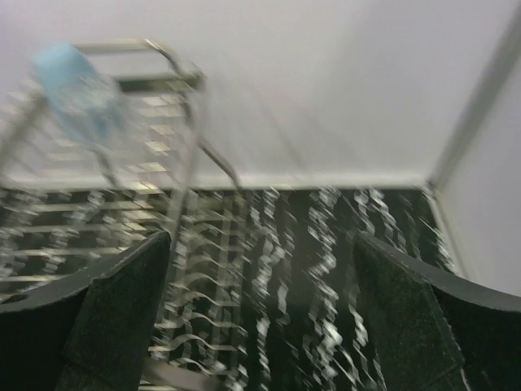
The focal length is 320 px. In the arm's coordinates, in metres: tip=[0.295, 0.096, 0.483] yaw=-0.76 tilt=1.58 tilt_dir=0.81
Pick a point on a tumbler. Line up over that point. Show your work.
Tumbler: at (78, 85)
Where the gripper would land: below the picture
Error right in the picture ≈ -0.216 m
Error up in the picture ≈ 0.257 m
Picture right, in the arm's axes = (cos(yaw), sin(yaw)) = (cos(-0.76), sin(-0.76)) = (0.725, -0.689)
Picture up, in the arm's axes = (-sin(yaw), cos(yaw)) = (0.689, 0.725)
Move = error right × picture right + error up × picture up = -0.216 × (0.725, -0.689) + 0.257 × (0.689, 0.725) = (0.020, 0.335) m
New position = tip + move = (0.295, 0.096) + (0.020, 0.335) = (0.315, 0.431) m
Distance to move = √(0.020² + 0.335²) = 0.336 m
Already lined up (within 0.02 m)? 0.336 ≥ 0.02, so no
